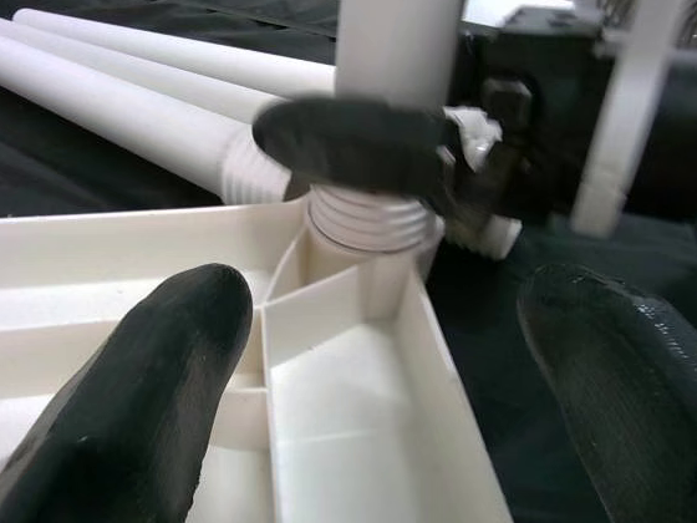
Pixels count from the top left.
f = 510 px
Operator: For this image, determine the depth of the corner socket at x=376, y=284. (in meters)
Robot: About 0.183 m
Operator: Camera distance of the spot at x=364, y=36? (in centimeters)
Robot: About 14.1 cm
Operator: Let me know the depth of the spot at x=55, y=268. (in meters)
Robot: About 0.196 m
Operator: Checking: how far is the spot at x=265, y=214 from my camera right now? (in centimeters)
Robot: About 19.7 cm
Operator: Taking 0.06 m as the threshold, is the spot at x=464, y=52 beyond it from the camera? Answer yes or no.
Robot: Yes
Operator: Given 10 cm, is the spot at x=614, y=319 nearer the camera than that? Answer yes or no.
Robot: Yes
